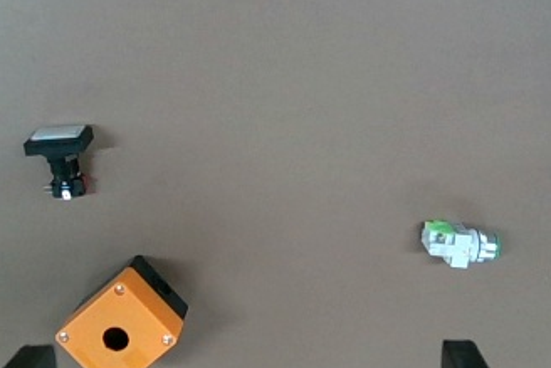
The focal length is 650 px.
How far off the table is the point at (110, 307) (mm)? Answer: 66mm.
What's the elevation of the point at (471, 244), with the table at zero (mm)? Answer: 32mm.
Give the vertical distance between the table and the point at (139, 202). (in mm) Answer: 0mm.
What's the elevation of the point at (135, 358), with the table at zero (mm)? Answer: 69mm.
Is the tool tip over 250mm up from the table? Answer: Yes.
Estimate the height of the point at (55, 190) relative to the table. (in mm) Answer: 17mm.
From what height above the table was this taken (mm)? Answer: 564mm.
